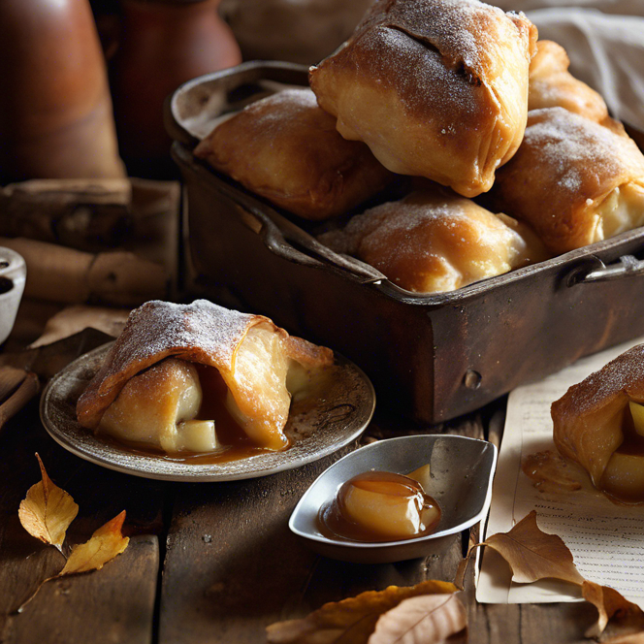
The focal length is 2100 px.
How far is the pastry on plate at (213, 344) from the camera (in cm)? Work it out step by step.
Edge pixels: (87, 387), (288, 444)
True span ~ 8.0 cm
Span in the image = sqrt((288 - 87)**2 + (444 - 387)**2) = 209 px
Depth = focal length * true span / span in the image = 2100 * 8.0 / 209 = 80.4 cm
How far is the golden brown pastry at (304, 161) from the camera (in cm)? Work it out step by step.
Edge pixels: (244, 109), (349, 210)
True span ~ 6.2 cm
Span in the image = sqrt((349 - 244)**2 + (210 - 109)**2) = 146 px
Depth = focal length * true span / span in the image = 2100 * 6.2 / 146 = 89.2 cm
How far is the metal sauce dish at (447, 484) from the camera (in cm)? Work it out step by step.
Edge pixels: (289, 517), (491, 486)
True span ~ 7.7 cm
Span in the image = sqrt((491 - 289)**2 + (517 - 486)**2) = 204 px
Depth = focal length * true span / span in the image = 2100 * 7.7 / 204 = 79.3 cm
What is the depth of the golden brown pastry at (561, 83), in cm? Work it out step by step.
Edge pixels: (537, 41), (602, 121)
True span ~ 4.6 cm
Span in the image = sqrt((602 - 537)**2 + (121 - 41)**2) = 103 px
Depth = focal length * true span / span in the image = 2100 * 4.6 / 103 = 93.8 cm
